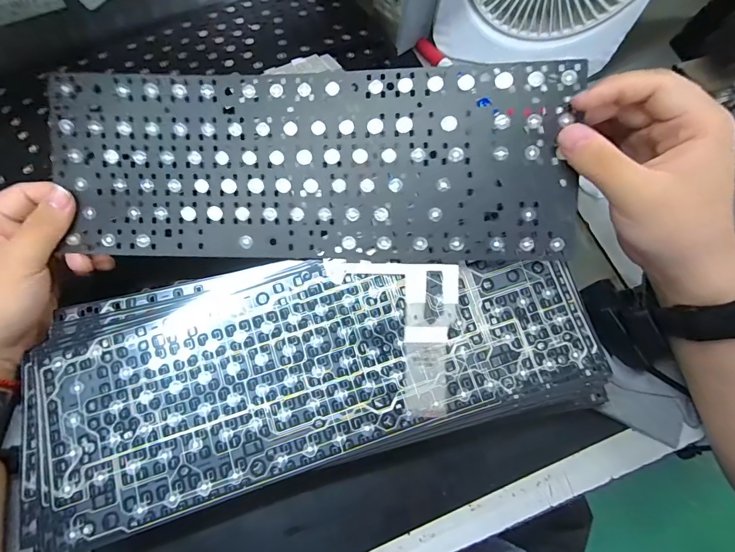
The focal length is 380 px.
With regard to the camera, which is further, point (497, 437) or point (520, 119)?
point (497, 437)

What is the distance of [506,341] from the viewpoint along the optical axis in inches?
10.24

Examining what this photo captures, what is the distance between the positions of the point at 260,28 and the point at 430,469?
0.43m

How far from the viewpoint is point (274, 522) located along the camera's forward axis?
0.27 m

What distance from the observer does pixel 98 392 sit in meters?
0.24

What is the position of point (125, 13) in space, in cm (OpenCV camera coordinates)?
(-25.1, -27.1, 39.0)

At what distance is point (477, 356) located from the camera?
0.26 meters

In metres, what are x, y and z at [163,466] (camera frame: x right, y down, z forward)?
(-0.124, 0.116, 0.227)

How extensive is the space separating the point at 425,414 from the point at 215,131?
234 millimetres

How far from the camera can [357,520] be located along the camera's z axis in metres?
0.27

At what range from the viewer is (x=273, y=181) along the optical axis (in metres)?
0.26

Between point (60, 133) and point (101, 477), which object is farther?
point (60, 133)

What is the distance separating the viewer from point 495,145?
0.808 ft

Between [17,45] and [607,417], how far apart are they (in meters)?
0.65

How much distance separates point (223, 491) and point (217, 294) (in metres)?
0.12

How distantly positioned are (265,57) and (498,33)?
0.25 metres

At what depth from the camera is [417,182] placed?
25.3 cm

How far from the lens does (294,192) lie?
258mm

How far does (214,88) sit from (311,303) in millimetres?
159

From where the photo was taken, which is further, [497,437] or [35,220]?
[497,437]

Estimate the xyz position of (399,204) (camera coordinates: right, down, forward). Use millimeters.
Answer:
(21, -47, 255)
